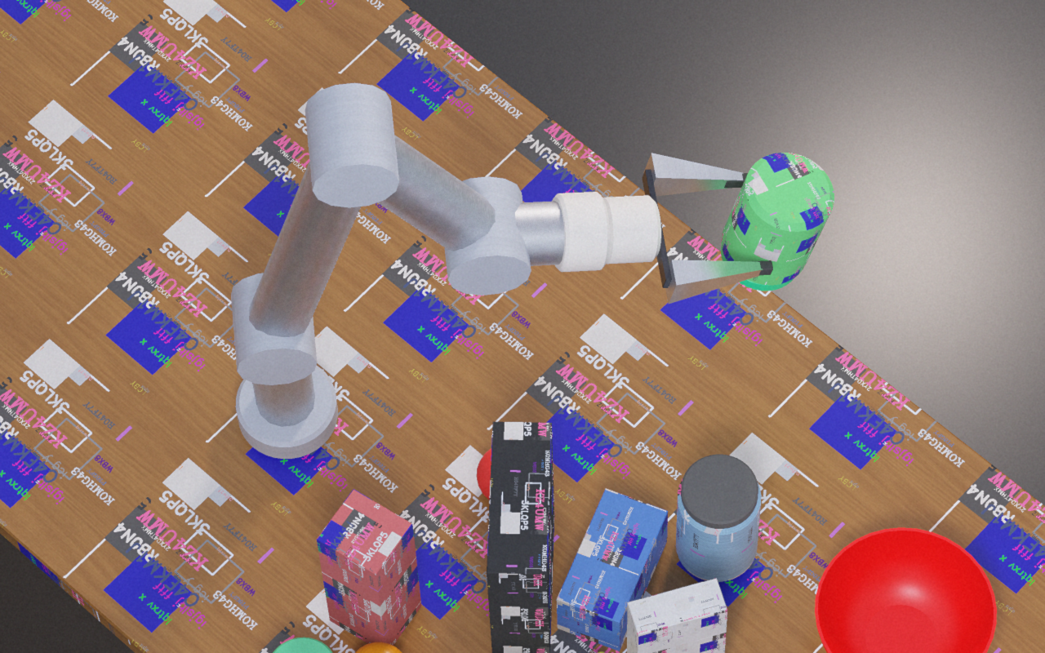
closer one (the point at (811, 441), the point at (919, 126)): The point at (811, 441)
the box at pixel (611, 569)/the point at (50, 636) closer to camera: The box at pixel (611, 569)
the jar at pixel (778, 217) depth from viewpoint: 3.70 metres
